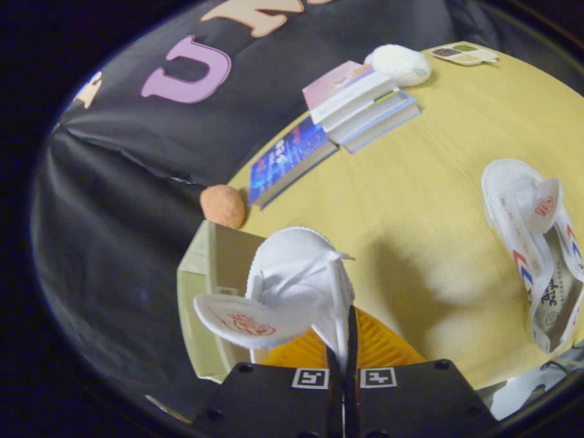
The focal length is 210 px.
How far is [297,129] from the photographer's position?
50.9 cm

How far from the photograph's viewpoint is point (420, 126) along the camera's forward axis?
11.22 inches

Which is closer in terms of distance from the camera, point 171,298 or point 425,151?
point 425,151

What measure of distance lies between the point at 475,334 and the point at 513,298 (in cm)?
6.8

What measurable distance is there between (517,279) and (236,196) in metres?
0.639

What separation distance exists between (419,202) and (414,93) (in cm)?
29.3

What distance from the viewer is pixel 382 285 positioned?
25.0cm

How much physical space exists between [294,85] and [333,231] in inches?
24.20

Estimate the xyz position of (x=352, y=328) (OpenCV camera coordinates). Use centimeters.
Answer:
(3.2, 7.4, 10.6)

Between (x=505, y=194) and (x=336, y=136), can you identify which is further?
(x=336, y=136)

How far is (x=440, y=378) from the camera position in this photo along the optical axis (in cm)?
3.9

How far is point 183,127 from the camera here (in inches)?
26.61

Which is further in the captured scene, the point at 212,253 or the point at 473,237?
the point at 212,253

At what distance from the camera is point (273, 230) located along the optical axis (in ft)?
1.531

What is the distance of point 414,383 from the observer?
4.2cm

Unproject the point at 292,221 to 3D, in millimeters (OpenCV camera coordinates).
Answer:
(0, 5, 432)

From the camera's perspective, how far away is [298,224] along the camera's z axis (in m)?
0.414

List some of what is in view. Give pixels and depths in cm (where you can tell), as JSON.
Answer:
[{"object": "held shoe", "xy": [298, 281]}, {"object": "ball", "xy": [223, 206], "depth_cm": 56.5}, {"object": "table", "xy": [444, 183], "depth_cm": 22.9}]
